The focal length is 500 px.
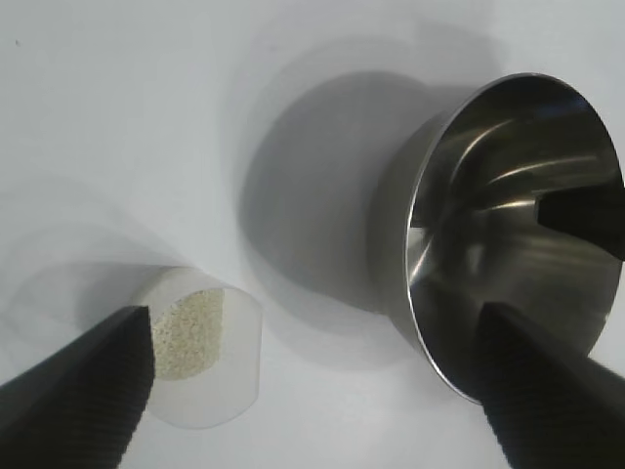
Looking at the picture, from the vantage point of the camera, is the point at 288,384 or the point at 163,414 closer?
the point at 163,414

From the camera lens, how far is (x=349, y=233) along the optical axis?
0.37m

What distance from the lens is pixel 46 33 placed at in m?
0.28

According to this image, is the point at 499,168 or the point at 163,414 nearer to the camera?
the point at 163,414

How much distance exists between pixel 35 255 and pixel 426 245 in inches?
10.15

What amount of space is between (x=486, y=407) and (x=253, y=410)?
0.871 ft

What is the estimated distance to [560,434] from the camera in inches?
3.38

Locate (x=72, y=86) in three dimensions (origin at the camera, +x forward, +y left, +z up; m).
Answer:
(0.283, 0.137, 0.075)

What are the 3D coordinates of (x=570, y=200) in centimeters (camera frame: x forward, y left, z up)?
(34.5, -17.3, 1.4)

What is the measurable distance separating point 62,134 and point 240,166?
0.10 m

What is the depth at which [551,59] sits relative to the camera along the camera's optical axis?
440mm

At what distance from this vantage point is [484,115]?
331 millimetres

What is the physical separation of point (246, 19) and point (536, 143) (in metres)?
0.21

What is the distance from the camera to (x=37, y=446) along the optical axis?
2.95 inches

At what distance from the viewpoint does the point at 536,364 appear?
9.4cm

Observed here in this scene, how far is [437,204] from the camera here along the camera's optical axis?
372 millimetres
